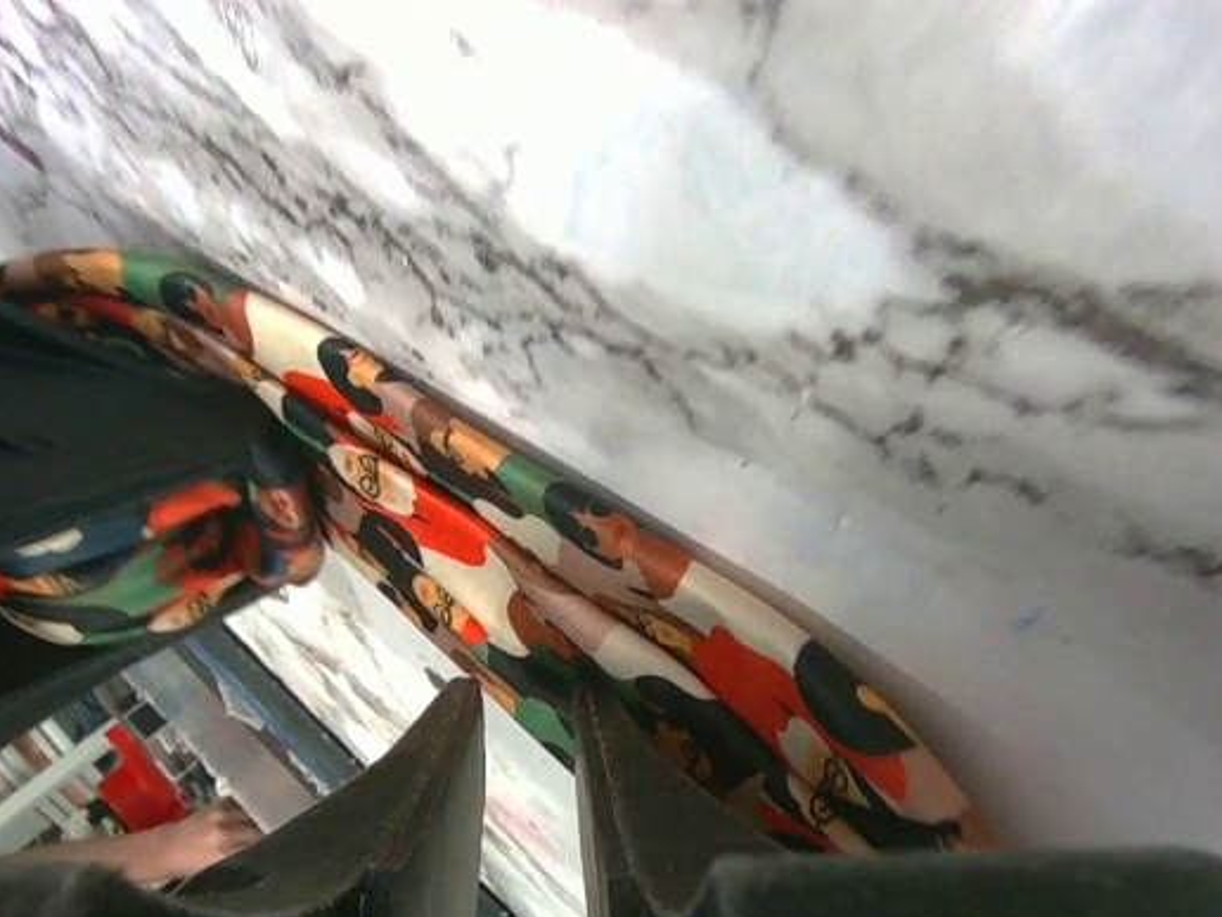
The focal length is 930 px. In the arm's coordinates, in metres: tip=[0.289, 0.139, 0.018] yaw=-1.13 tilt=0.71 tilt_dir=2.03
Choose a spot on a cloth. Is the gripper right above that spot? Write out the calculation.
Cloth: pixel (541, 581)
Where the gripper would land: (550, 679)
Gap right in the picture ≈ -0.002 m
Gap up in the picture ≈ 0.023 m
Picture right, in the arm's axes = (cos(yaw), sin(yaw)) = (cos(-1.13), sin(-1.13)) = (0.427, -0.904)
Picture up, in the arm's axes = (-sin(yaw), cos(yaw)) = (0.904, 0.427)
Move = gap right * picture right + gap up * picture up = -0.002 * (0.427, -0.904) + 0.023 * (0.904, 0.427) = (0.020, 0.012) m
Goal = tip + move = (0.289, 0.139) + (0.020, 0.012) = (0.309, 0.151) m
Distance to move = sqrt(0.020^2 + 0.012^2) = 0.023 m
Lined up (within 0.02 m)? 0.023 >= 0.02, so no
